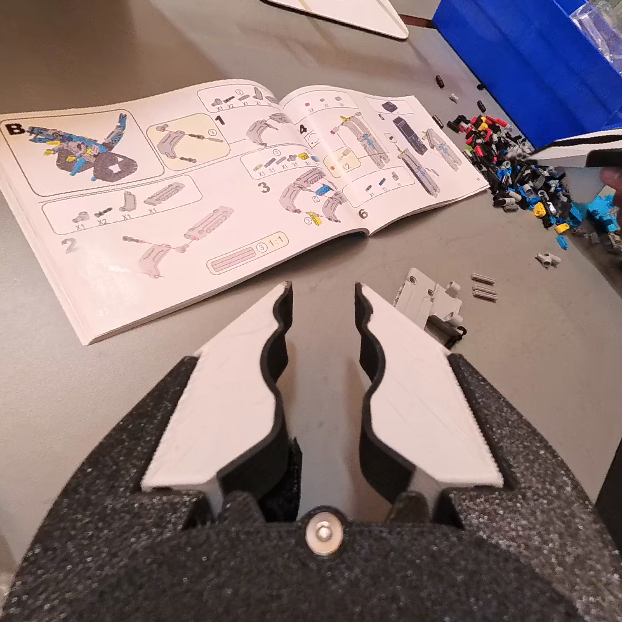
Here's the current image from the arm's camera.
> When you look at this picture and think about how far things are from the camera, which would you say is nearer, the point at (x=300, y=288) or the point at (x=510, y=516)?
point at (x=510, y=516)
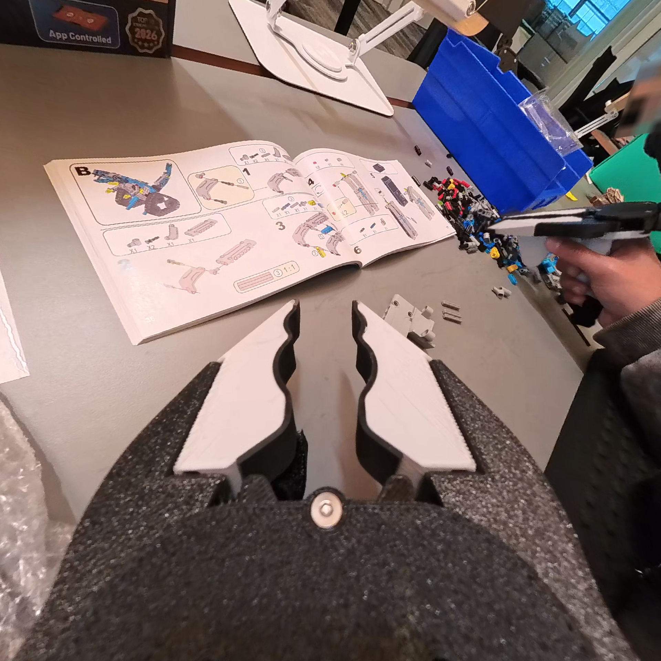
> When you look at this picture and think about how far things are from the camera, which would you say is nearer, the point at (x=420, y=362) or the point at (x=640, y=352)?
point at (x=420, y=362)
